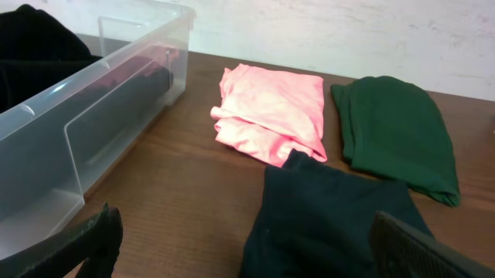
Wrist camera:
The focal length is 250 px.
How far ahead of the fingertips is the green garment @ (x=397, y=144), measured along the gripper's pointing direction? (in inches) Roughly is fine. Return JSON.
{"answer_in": 9}
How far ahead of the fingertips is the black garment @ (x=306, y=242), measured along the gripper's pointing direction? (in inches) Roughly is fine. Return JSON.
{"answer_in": 4}
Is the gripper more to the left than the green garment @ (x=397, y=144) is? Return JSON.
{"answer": true}
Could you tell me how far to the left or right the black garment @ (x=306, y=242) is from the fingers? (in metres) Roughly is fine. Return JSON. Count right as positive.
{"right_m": 0.05}
